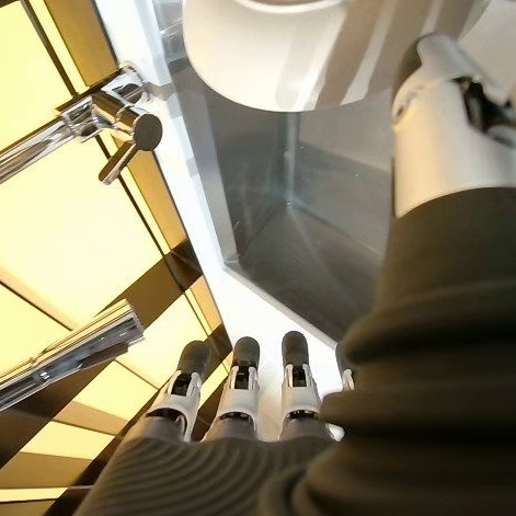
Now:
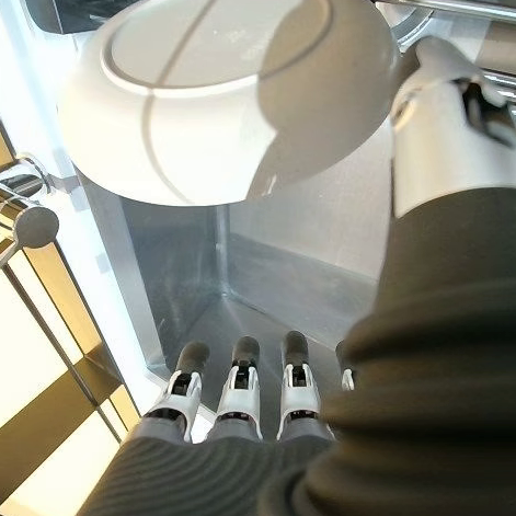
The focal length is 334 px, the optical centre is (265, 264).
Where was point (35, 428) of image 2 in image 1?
[140, 302]
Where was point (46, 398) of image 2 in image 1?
[145, 281]
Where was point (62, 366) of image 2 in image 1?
[158, 254]
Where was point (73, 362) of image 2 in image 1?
[165, 253]
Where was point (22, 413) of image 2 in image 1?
[129, 291]
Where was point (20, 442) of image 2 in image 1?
hidden
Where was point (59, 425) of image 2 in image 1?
[157, 302]
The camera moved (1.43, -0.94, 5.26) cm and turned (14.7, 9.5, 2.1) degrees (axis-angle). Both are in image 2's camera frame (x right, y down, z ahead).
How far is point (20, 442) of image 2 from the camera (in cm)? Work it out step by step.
In image 1: hidden, so can't triangulate
Estimated depth ≈ 56.7 cm
